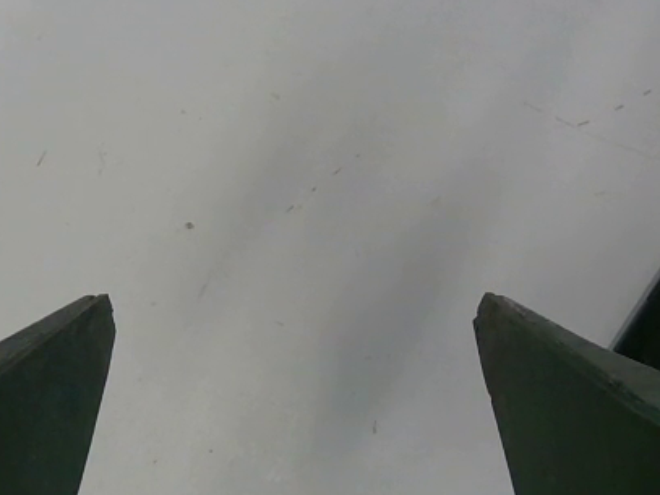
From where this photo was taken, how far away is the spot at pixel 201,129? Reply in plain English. The spot at pixel 201,129 lies at roughly 353 millimetres from the camera.
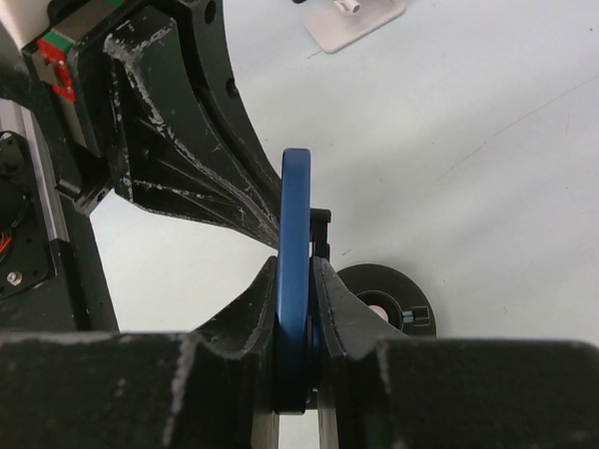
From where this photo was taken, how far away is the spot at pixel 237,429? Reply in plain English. The spot at pixel 237,429 lies at roughly 61 millimetres from the camera.
